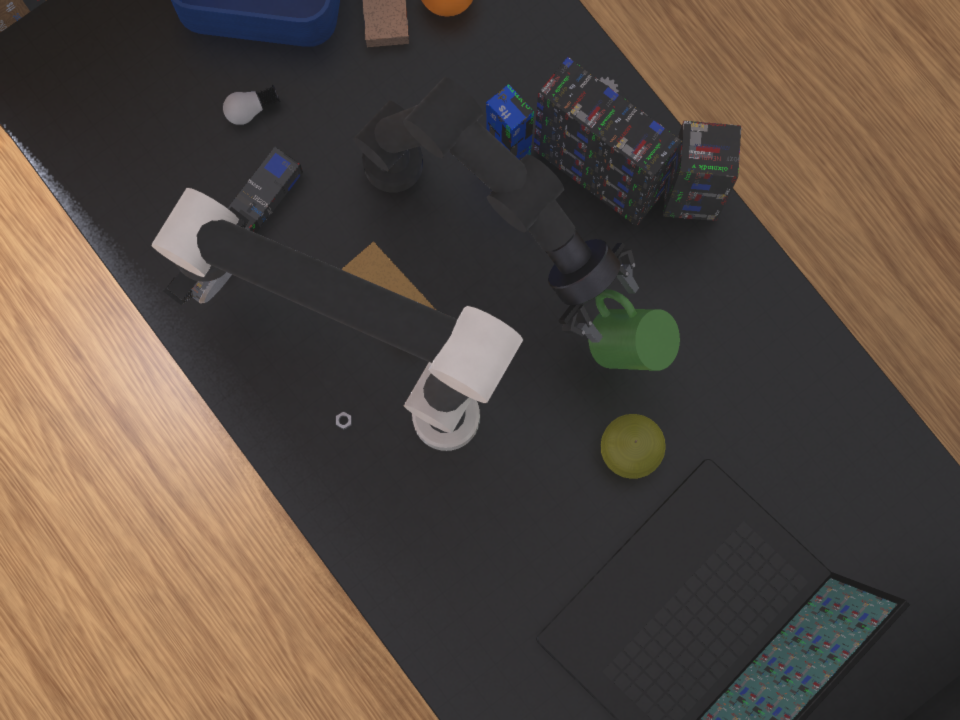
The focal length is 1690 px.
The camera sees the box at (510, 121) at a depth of 2.08 m.
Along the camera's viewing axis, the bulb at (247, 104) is 2.24 m out.
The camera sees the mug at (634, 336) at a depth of 2.00 m.
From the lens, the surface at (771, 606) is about 2.14 m away.
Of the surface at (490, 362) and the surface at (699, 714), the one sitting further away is the surface at (699, 714).
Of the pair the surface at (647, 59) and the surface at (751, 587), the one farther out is the surface at (647, 59).
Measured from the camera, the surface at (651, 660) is 2.13 m away.
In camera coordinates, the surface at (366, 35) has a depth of 2.27 m.
